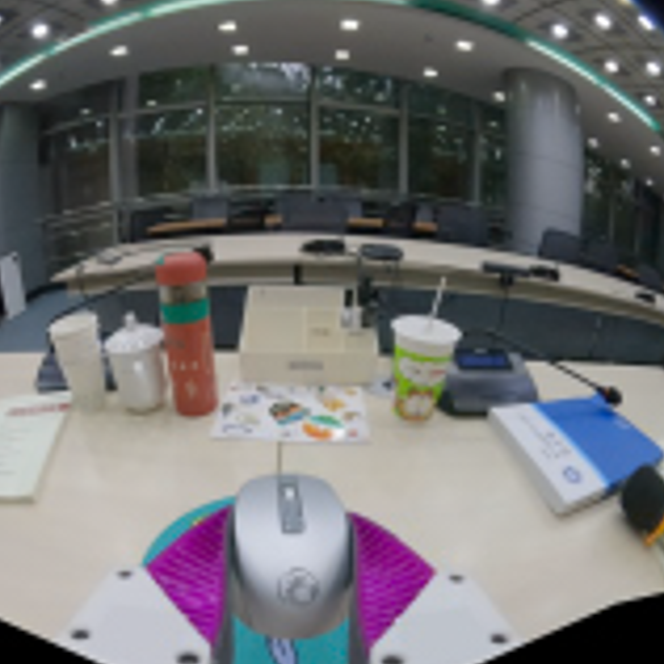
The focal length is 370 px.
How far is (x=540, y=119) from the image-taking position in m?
3.056

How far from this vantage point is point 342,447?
1.469ft

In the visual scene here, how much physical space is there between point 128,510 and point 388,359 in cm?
51.3

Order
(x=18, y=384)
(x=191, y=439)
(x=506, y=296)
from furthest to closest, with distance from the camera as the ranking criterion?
(x=506, y=296), (x=18, y=384), (x=191, y=439)

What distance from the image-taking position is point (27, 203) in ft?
11.342

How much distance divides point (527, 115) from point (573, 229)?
139.7 centimetres

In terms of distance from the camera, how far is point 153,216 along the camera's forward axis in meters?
3.895

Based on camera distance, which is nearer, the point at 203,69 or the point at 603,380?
the point at 603,380

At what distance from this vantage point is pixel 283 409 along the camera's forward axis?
0.515m

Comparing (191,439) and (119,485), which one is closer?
(119,485)

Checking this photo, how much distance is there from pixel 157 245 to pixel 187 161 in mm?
2959

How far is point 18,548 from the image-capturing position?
0.221 meters

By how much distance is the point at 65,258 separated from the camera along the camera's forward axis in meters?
4.258

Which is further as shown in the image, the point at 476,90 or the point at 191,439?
the point at 476,90

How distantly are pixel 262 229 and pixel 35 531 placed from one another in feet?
9.373

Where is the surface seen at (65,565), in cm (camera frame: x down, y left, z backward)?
(21.9, 25.4, -22.7)

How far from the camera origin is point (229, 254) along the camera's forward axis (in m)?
1.687

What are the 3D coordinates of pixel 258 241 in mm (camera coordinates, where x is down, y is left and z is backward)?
(-526, 408, -2040)

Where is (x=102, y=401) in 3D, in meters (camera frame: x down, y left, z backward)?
(0.100, 0.355, -0.486)

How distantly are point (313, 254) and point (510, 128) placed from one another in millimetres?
3723

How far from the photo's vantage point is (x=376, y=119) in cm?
457.1

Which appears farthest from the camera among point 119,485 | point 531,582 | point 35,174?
point 35,174

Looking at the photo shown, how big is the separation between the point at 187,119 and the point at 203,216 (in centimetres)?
177.5
